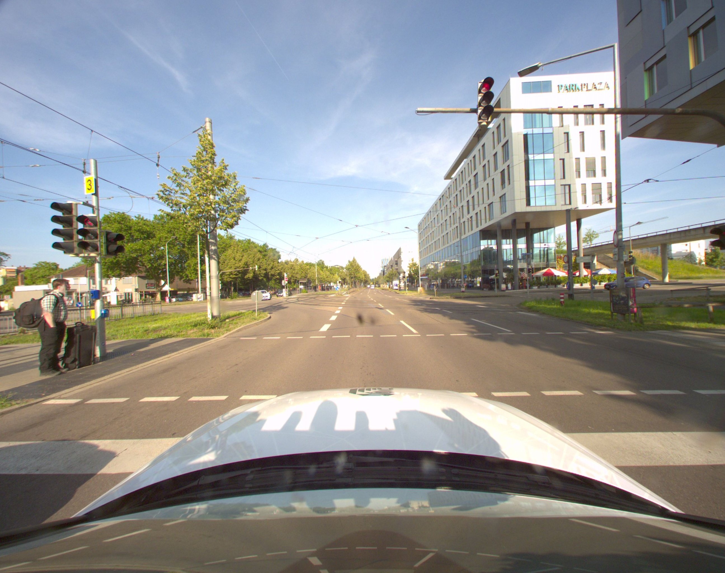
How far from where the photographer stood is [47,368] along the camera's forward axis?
489 cm

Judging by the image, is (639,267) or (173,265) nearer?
(639,267)

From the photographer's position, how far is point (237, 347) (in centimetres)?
695

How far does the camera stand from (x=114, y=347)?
6.98 metres

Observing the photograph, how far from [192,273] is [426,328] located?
51.3 m

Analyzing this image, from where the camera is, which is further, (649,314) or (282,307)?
(282,307)

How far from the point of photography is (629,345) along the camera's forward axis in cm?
627

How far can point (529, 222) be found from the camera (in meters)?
42.9

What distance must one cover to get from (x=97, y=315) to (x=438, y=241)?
258ft

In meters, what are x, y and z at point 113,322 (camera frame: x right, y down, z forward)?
(-13.28, 1.93, 14.17)

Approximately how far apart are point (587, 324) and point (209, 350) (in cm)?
1172

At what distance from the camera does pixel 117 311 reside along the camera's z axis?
1531 centimetres

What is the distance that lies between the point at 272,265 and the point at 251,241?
32.1ft

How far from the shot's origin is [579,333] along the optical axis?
25.5ft

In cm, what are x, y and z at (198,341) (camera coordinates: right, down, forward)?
(-484, 159, 775)

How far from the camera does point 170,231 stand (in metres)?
49.9

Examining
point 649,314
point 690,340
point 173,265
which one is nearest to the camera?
point 690,340

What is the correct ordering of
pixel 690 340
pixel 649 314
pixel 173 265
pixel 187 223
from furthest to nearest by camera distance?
pixel 173 265, pixel 649 314, pixel 187 223, pixel 690 340

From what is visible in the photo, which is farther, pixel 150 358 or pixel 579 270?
pixel 579 270

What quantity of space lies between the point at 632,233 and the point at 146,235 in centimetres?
7437

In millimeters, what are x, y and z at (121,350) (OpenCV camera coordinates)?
(-6091, 1607, 6725)

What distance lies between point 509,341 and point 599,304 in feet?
39.9

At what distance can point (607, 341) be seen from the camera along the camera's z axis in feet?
22.2
